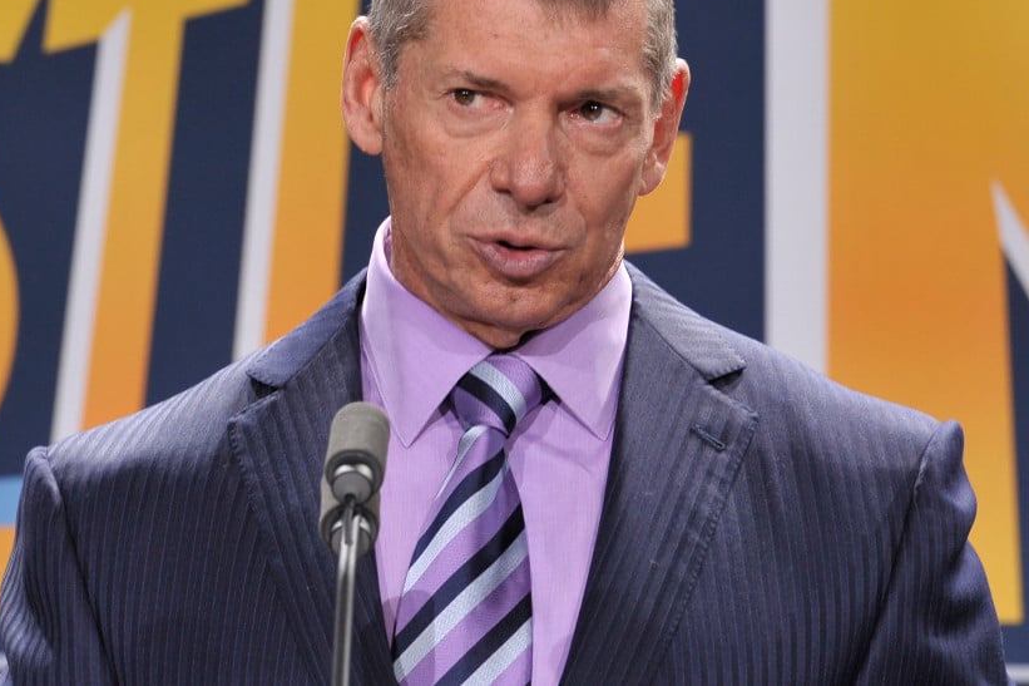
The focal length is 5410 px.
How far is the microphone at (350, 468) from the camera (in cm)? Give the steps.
Edge pixels: (351, 403), (334, 549)
Physical size across the view ≈ 6.6 cm
Apparent size = √((351 - 334)² + (549 - 403)²) = 147 px
Distance = focal length · physical size / apparent size = 5410 · 6.6 / 147 = 242.9 cm
